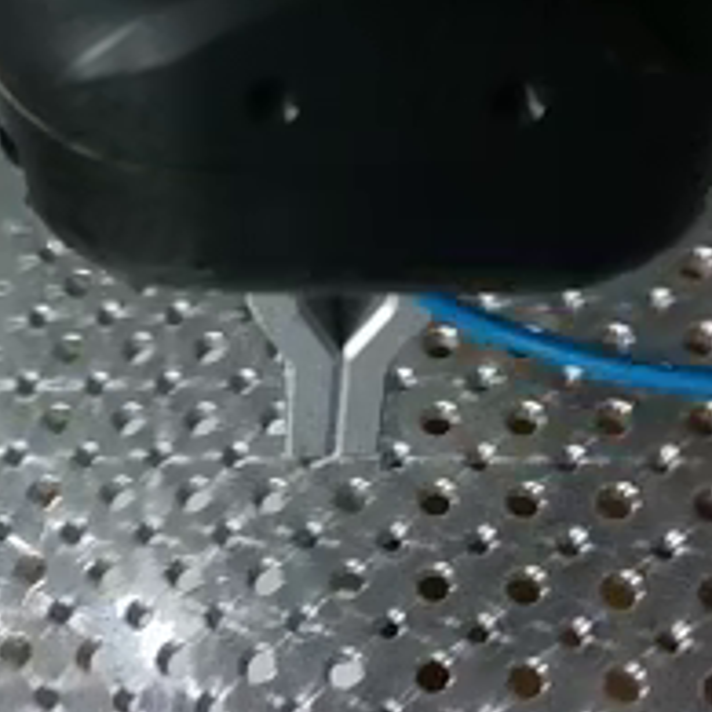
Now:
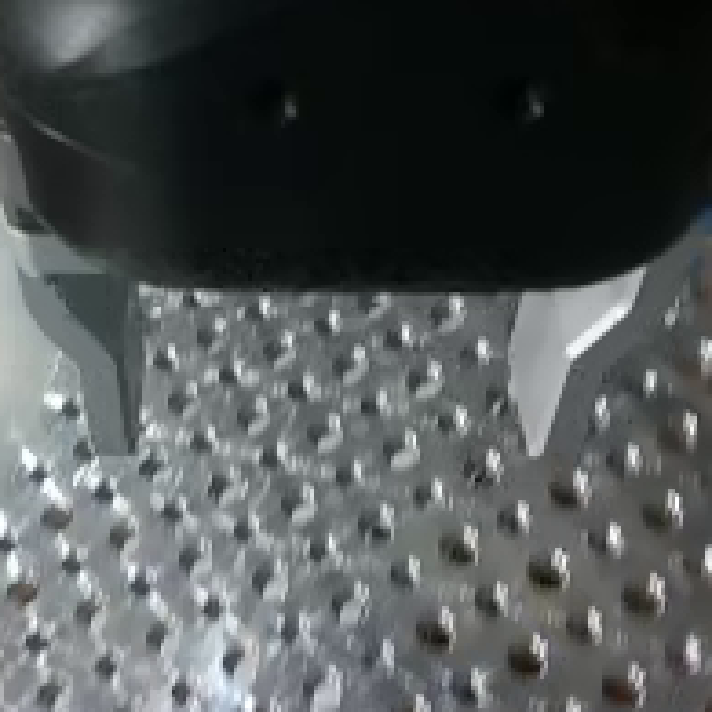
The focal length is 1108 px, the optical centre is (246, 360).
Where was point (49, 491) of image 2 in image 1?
[13, 543]
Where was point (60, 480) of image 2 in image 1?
[21, 528]
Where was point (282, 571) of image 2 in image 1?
[272, 569]
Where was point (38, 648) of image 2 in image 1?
[49, 703]
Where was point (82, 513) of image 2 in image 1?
[53, 558]
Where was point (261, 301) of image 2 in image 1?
[176, 298]
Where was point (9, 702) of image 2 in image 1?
out of view
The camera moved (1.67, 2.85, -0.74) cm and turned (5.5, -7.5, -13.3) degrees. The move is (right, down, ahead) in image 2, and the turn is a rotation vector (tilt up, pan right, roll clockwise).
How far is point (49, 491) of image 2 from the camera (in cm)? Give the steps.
Same point in image 1: (13, 543)
Lens distortion: small
Without the rotation = (13, 543) rotated by (-5.5, 7.5, 13.3) degrees = (109, 606)
Disparity in y = 606 - 491 = 115 px
Pixels from centre = 606 - 360 = 246 px
Depth = (focal length × move down - pixels from centre × move ahead) / disparity = (1108 × 2.85 - 246 × (-0.74)) / 115 = (3157.8 - (-182.04)) / 115 = 3339.84 / 115 = 29.0 cm
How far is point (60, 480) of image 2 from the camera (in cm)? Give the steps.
Same point in image 1: (21, 528)
Lens distortion: small
Without the rotation = (21, 528) rotated by (-5.5, 7.5, 13.3) degrees = (121, 593)
Disparity in y = 593 - 480 = 113 px
Pixels from centre = 593 - 360 = 233 px
Depth = (focal length × move down - pixels from centre × move ahead) / disparity = (1108 × 2.85 - 233 × (-0.74)) / 113 = (3157.8 - (-172.42)) / 113 = 3330.22 / 113 = 29.5 cm
